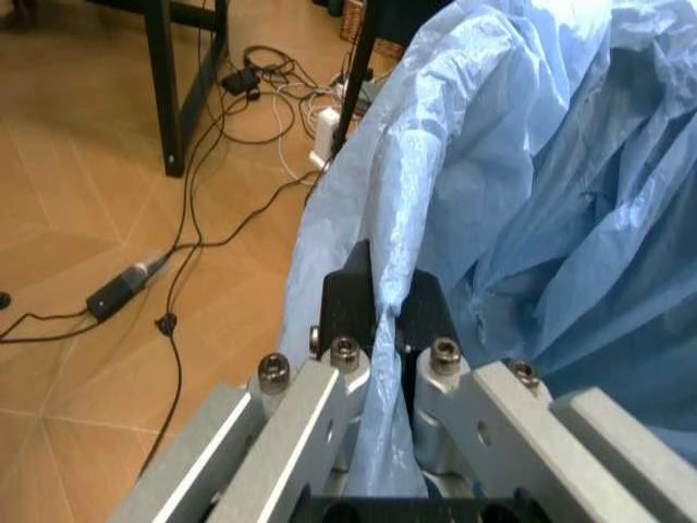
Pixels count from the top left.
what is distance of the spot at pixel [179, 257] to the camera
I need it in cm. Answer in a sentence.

The distance from the camera to the spot at pixel [179, 257] is 102.2 centimeters.

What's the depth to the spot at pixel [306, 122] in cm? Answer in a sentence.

From where the picture was taken, the spot at pixel [306, 122] is about 151.7 centimeters away.

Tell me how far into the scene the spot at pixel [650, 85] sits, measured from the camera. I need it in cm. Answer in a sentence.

The scene depth at the spot at pixel [650, 85] is 14.0 centimeters.

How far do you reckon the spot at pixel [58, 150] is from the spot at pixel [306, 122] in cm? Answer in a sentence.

The vector from the spot at pixel [58, 150] to the spot at pixel [306, 122] has a length of 87.8 centimeters.

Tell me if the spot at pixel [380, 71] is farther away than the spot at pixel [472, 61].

yes

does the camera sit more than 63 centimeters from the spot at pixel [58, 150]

yes

